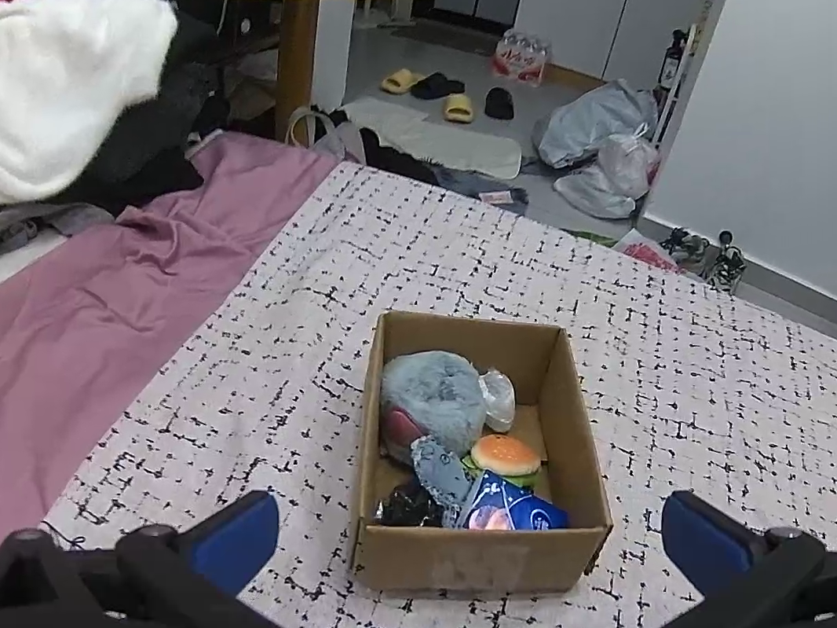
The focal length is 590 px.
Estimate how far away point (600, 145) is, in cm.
174.2
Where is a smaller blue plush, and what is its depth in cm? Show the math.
Pixel: (439, 469)
Edges: (422, 437), (464, 513)
Apparent span = sqrt((464 - 422)**2 + (513 - 437)**2) = 87 px
Real span ~ 6.3 cm
Depth = focal length * real span / apparent span = 590 * 6.3 / 87 = 42.7 cm
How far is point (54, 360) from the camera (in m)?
0.476
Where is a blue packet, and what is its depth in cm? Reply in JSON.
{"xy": [517, 515], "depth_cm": 40.6}
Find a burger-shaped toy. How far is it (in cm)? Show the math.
Pixel: (507, 458)
Edges: (470, 449), (539, 467)
Apparent span = sqrt((539 - 470)**2 + (467 - 449)**2) = 71 px
Real span ~ 5.6 cm
Depth = focal length * real span / apparent span = 590 * 5.6 / 71 = 46.5 cm
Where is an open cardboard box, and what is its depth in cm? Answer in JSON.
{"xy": [482, 555], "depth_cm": 35.3}
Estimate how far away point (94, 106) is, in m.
0.580
